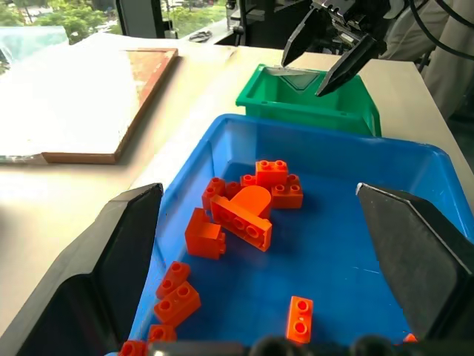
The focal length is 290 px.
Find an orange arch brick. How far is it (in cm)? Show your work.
Pixel: (300, 314)
Edge pixels: (288, 318), (311, 321)
Apparent span = √((311 - 288)² + (321 - 318)²) = 23 px
Physical span ≈ 1.5 cm
Depth = focal length × physical span / apparent span = 290 × 1.5 / 23 = 18.9 cm
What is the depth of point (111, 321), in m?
0.065
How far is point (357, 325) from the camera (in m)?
0.205
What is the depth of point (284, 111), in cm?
30.8
